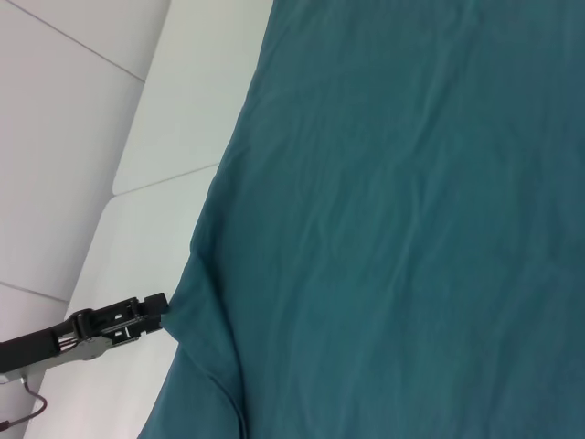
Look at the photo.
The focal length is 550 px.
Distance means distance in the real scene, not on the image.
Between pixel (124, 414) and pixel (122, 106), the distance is 521 millimetres.
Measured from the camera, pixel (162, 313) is 538 millimetres away.
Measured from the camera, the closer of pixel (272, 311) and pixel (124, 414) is pixel (272, 311).
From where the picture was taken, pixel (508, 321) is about 309 millimetres away.
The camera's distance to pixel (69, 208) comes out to 842 millimetres.
